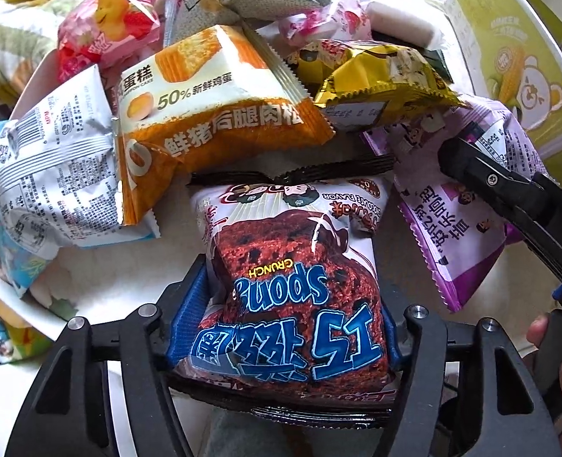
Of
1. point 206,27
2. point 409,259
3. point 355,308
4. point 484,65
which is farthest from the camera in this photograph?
point 484,65

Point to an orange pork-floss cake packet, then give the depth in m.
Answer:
[216,103], 0.104 m

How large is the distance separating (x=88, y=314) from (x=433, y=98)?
242 millimetres

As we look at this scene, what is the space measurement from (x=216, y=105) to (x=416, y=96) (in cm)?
9.7

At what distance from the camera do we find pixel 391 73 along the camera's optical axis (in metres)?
0.099

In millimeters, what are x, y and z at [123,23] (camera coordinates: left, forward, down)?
(108, 110, -131)

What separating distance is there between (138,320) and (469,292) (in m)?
0.139

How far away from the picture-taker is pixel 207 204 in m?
0.109

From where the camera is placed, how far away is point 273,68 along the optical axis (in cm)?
11.5

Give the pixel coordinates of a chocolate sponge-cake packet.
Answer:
[297, 286]

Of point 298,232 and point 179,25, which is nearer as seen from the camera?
point 298,232

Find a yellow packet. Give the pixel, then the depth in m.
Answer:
[382,90], 0.100 m

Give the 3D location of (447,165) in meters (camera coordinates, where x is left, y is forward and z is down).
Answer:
(-0.083, 0.109, -0.029)

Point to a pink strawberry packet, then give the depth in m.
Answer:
(110, 30), 0.111 m

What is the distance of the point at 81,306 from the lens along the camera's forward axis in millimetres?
131

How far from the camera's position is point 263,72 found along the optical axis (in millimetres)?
110

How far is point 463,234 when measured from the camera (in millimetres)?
105

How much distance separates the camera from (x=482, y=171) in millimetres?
95

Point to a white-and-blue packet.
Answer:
[50, 175]

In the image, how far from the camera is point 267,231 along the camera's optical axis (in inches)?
3.56

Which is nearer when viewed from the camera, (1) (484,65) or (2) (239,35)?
(2) (239,35)
